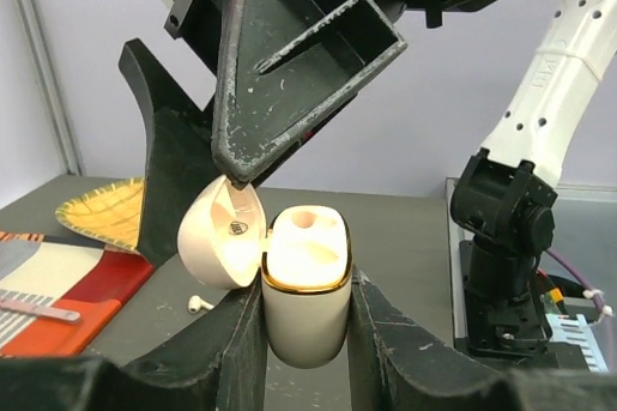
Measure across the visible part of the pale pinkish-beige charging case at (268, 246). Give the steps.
Physical size ≈ 5.2 cm
Endpoints: (206, 187), (346, 321)
Size in pixels = √((346 − 206)² + (321 − 187)²) = 194 px
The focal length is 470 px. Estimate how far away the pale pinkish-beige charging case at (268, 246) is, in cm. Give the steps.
Depth = focal length × physical size / size in pixels = 470 × 5.2 / 194 = 12.6 cm
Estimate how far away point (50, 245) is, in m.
0.63
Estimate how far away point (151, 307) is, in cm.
51.7
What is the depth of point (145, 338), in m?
0.47
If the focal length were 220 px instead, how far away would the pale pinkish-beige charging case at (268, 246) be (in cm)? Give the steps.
Depth = focal length × physical size / size in pixels = 220 × 5.2 / 194 = 5.9 cm
